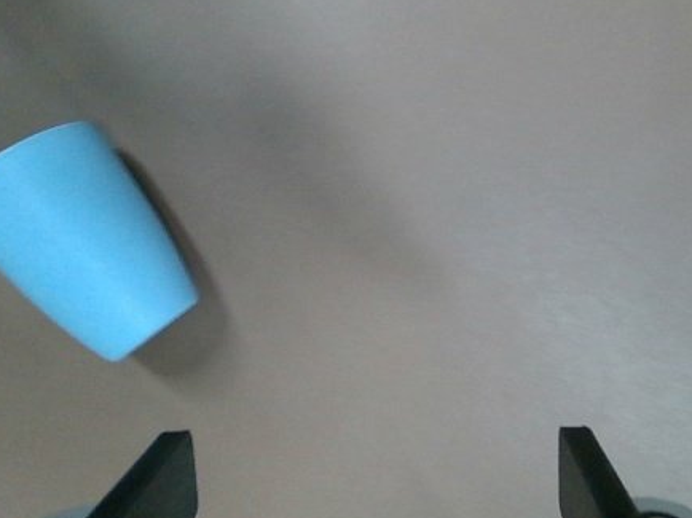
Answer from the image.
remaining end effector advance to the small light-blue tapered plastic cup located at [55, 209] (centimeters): 11.8
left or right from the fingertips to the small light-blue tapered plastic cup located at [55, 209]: left
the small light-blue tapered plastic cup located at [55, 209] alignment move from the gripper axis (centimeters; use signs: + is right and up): -15.1, 4.8
